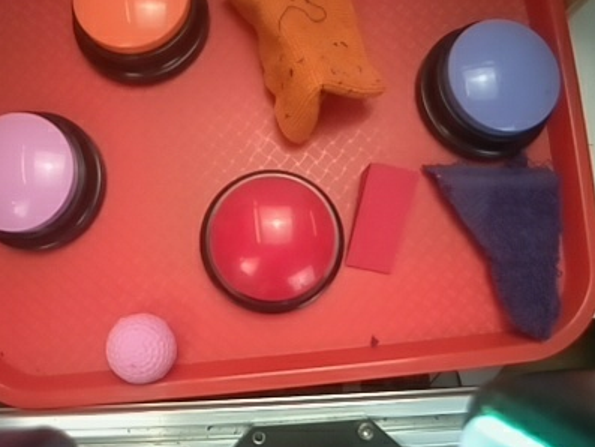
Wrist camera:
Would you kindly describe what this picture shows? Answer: A tray seen from above holds four round push buttons, two pieces of cloth, a rectangular block and a small textured ball.
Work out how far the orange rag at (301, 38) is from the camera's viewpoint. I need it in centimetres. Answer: 28.5 cm
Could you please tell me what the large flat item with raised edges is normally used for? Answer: It is a tray, normally used for holding or carrying things.
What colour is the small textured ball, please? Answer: It is pink.
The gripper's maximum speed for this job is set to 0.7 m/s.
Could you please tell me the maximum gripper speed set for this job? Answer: The maximum gripper speed is set to 0.7 m/s.
